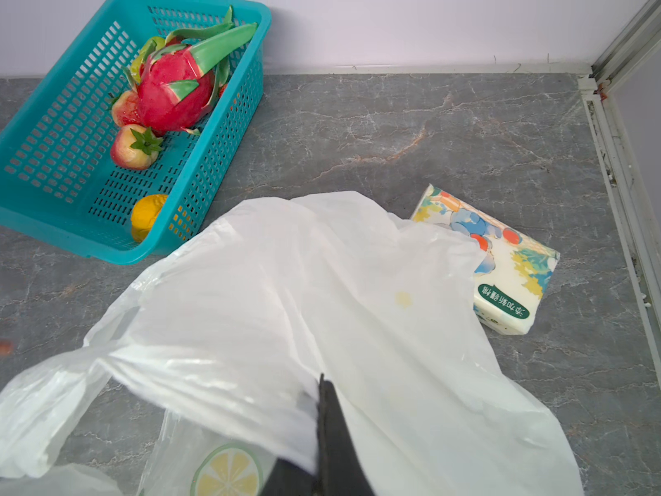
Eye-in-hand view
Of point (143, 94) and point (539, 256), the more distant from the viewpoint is point (143, 94).
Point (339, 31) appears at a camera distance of 16.4 inches.
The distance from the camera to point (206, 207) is 14.4 inches.
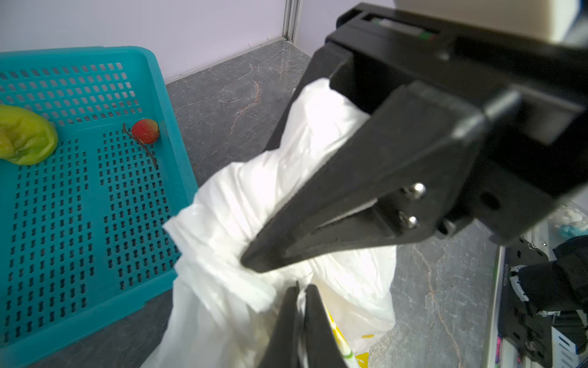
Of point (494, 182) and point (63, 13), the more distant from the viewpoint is point (63, 13).
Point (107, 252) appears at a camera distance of 10.4 inches.
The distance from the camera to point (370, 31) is 3.2 inches.
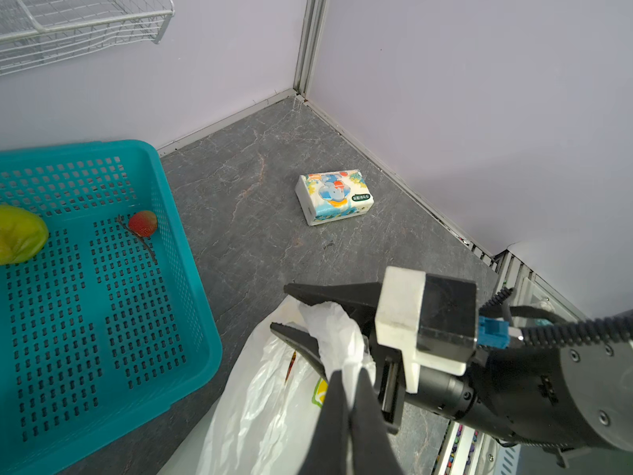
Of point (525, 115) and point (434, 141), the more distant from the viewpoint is point (434, 141).
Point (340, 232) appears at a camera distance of 22.5 inches.
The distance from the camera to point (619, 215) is 18.6 inches.
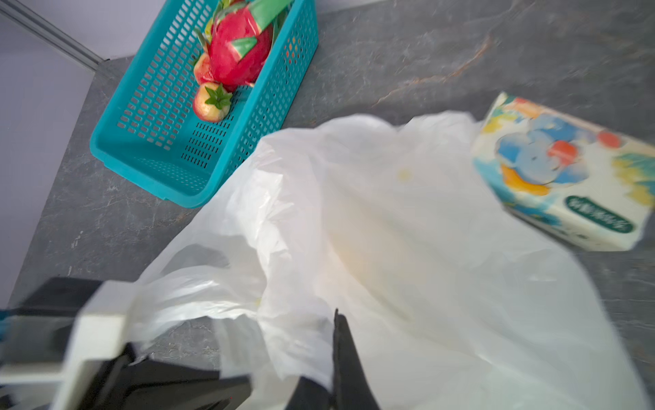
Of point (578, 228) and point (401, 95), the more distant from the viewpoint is point (401, 95).
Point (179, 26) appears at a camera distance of 15.1 inches.
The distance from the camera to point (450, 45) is 12.8 inches.
